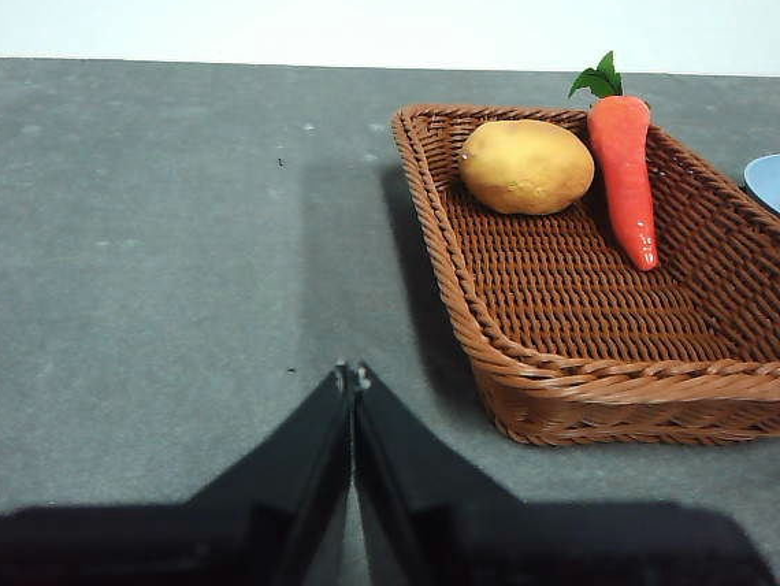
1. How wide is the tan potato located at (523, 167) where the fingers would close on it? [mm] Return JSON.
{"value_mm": 59}
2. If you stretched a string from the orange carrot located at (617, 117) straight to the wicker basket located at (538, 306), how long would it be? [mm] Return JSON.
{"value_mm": 166}
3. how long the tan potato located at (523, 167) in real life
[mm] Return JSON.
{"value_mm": 86}
